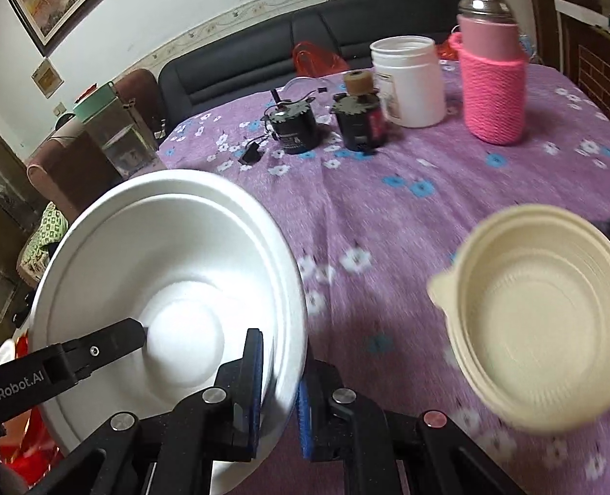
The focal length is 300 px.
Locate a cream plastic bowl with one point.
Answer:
(539, 318)

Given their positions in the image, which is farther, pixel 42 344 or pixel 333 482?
pixel 333 482

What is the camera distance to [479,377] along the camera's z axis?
0.12 meters

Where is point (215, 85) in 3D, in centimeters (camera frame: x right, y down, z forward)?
(-43.8, -84.2, 132.0)

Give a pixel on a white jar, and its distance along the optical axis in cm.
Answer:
(410, 80), 29.4 cm

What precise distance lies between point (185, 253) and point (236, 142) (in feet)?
1.20

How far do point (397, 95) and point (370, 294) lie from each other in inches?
9.74

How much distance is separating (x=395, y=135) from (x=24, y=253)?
2.69 m

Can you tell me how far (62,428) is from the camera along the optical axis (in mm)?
93

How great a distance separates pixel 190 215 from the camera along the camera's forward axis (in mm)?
143

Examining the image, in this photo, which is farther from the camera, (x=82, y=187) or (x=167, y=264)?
(x=82, y=187)

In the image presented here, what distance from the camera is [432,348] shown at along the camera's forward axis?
0.18 m

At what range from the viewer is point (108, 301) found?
0.15m

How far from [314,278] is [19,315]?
3.12 meters

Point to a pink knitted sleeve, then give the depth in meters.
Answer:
(493, 80), 0.223 meters

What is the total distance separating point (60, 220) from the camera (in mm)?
1370

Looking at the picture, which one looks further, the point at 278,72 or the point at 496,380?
the point at 278,72

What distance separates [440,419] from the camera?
6.4 centimetres

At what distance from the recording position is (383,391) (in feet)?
0.57

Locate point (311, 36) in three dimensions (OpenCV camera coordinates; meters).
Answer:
(0.057, -0.956, 1.101)
